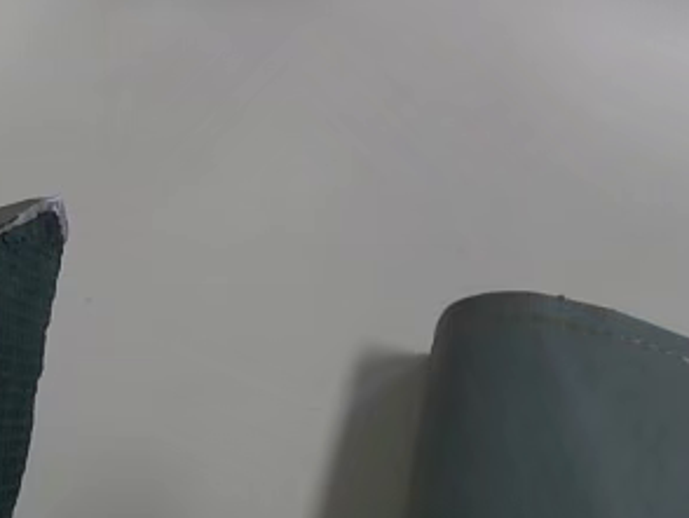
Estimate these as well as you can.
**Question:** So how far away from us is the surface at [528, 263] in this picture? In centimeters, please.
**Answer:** 21.2 cm

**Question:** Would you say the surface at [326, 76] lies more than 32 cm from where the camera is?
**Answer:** No

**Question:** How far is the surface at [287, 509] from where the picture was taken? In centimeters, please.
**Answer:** 17.4 cm

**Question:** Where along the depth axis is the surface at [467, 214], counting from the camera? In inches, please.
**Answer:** 8.5 in

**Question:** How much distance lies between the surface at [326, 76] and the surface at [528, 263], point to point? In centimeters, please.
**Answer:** 6.9 cm

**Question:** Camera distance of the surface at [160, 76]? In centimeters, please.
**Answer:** 22.3 cm

